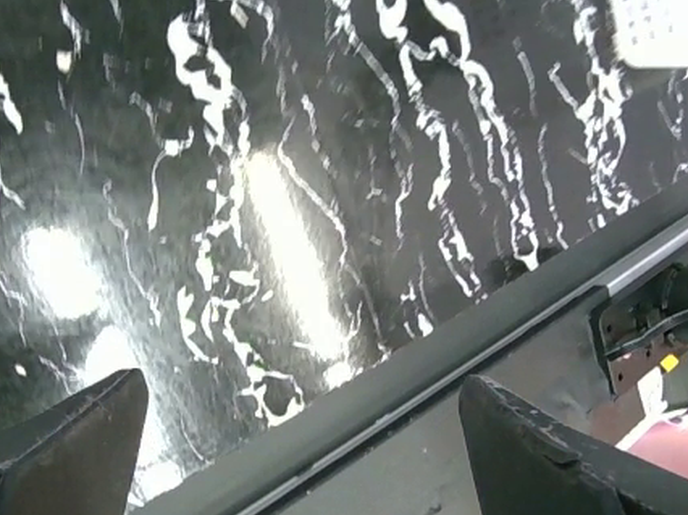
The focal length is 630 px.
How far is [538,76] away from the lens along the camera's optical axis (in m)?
0.447

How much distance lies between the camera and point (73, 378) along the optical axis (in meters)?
0.265

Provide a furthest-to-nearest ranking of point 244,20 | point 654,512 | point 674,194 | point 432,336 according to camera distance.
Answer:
1. point 674,194
2. point 432,336
3. point 244,20
4. point 654,512

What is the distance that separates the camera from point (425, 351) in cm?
38.9

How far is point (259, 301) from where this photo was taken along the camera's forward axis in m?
0.319

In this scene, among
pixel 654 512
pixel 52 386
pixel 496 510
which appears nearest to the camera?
pixel 654 512

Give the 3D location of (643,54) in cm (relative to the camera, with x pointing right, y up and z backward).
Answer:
(22.5, 15.2, -49.4)

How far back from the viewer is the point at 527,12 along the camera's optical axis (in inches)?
17.39

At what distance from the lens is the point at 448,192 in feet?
1.299

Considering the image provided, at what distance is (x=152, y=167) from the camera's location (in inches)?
11.41

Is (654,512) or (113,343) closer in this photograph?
(654,512)

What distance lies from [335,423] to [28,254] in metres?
0.184

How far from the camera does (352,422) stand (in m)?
0.358

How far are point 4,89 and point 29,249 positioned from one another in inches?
2.60

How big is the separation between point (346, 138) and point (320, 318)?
0.330ft

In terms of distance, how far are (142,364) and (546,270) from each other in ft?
0.969

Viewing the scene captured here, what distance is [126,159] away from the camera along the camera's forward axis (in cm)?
28.3

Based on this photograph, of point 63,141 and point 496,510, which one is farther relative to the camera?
point 63,141

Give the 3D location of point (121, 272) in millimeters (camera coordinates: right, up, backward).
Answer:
(-101, -7, -280)

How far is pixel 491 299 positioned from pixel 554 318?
64 millimetres

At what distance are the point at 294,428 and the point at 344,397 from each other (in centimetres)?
3.6

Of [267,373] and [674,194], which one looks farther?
[674,194]

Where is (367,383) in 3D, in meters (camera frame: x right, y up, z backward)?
(0.013, -0.073, -0.362)
